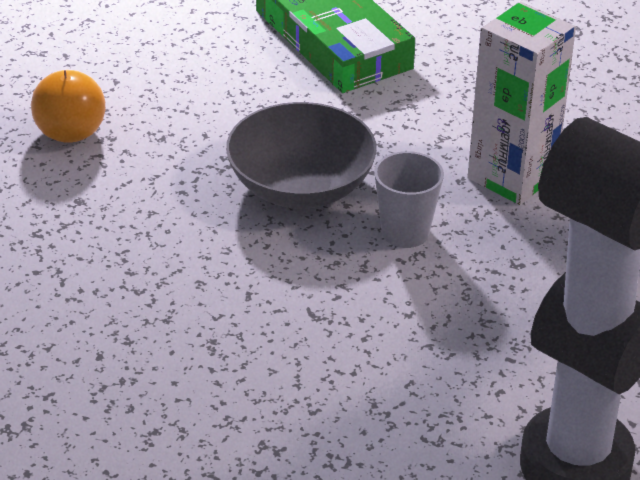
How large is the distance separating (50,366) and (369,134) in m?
0.444

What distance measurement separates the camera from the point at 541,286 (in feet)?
5.900

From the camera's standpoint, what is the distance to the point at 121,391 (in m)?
1.675

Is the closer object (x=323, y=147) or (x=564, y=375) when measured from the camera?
(x=564, y=375)

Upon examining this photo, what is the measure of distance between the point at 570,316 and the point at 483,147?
1.499 ft

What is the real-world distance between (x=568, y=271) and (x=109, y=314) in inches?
20.62

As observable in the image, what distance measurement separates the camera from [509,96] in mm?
1825

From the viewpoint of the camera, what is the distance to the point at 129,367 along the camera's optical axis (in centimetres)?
170.0

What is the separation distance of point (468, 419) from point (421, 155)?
314 millimetres

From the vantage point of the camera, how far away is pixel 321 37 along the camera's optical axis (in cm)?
205.7

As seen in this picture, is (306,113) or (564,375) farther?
(306,113)

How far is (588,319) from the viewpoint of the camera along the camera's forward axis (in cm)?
144.9

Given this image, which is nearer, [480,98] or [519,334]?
[519,334]

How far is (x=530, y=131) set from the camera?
6.023ft

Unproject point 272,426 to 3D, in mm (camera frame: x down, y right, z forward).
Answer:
(174, -44, 1643)

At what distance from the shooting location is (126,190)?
1.907 metres

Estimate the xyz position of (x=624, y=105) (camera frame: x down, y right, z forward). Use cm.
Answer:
(-15.6, 35.4, 204.1)

